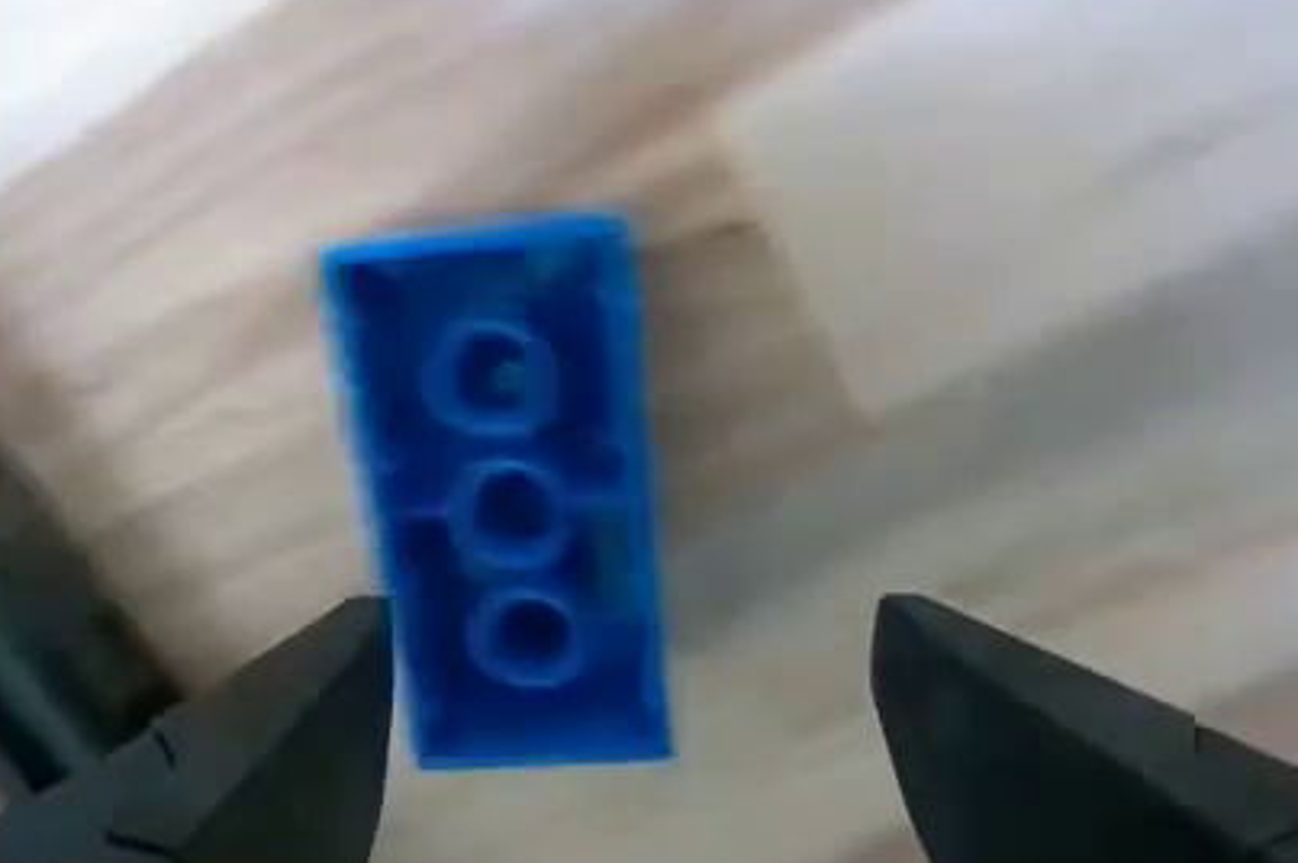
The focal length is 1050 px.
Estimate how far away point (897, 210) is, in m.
0.126
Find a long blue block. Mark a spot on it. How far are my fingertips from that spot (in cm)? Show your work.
Where the fingertips would meet: pixel (631, 648), depth ≈ 11.0 cm
Long blue block: pixel (500, 484), depth ≈ 12.6 cm
Forward = object depth − fingertip depth = 12.6 − 11.0 = 1.6 cm
Right of the fingertips ≈ -1.4 cm
Down from the fingertips ≈ -1.7 cm
Total distance = √(forward² + right² + down²) = √(1.6² + (-1.4)² + (-1.7)²) = 2.7 cm
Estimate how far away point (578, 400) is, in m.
0.120
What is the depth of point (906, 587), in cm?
14.5
